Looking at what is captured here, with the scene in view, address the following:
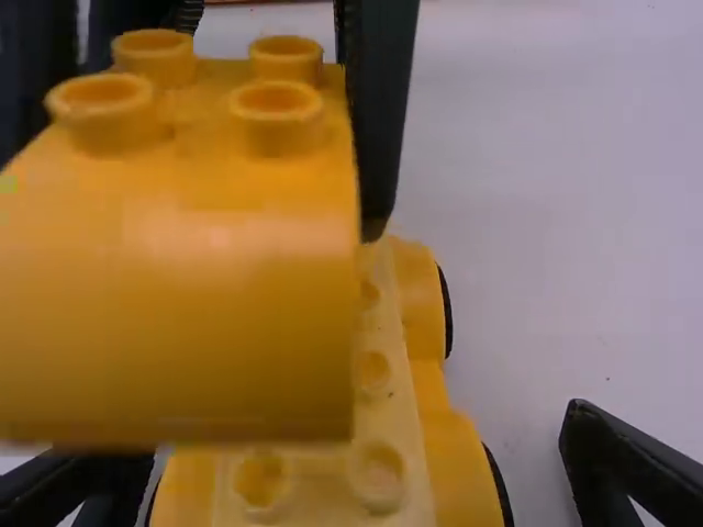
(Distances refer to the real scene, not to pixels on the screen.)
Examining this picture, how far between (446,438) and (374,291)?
0.030 m

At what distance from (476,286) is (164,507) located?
0.106 meters

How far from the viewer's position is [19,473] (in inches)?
2.54

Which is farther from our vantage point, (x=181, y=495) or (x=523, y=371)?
(x=523, y=371)

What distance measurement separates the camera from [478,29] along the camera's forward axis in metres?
0.291

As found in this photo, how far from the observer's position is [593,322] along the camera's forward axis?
12.7cm

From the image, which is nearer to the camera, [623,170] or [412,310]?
[412,310]

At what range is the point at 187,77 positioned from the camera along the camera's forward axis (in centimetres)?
5.6

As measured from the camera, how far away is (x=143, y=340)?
0.035 meters

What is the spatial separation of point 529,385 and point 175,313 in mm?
104

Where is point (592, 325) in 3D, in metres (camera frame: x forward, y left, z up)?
(0.126, -0.071, -0.017)

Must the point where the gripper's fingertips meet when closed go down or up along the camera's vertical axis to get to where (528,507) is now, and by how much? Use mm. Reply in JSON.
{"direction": "down", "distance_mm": 18}

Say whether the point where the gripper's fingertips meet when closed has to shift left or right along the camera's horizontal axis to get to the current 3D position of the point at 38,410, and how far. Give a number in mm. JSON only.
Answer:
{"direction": "left", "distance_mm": 28}

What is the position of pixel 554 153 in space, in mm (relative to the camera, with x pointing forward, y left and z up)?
(188, -88, 51)

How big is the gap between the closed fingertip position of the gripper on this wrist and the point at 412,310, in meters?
0.029

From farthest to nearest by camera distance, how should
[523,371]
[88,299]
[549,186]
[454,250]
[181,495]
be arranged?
[549,186] → [454,250] → [523,371] → [181,495] → [88,299]

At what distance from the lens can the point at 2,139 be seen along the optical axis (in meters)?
0.047

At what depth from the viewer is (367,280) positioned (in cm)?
8.8

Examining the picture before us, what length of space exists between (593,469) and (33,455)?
0.126 meters

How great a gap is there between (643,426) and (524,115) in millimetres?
155

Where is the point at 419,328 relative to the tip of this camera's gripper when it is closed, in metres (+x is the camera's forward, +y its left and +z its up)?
(0.001, -0.014, 0.021)

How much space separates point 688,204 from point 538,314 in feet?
0.285

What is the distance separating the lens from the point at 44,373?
35mm

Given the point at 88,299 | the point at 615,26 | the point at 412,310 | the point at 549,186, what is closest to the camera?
the point at 88,299

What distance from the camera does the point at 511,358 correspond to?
0.120 m

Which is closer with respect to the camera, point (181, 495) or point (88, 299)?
point (88, 299)

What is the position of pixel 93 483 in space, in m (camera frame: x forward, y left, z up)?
(0.075, 0.046, -0.038)
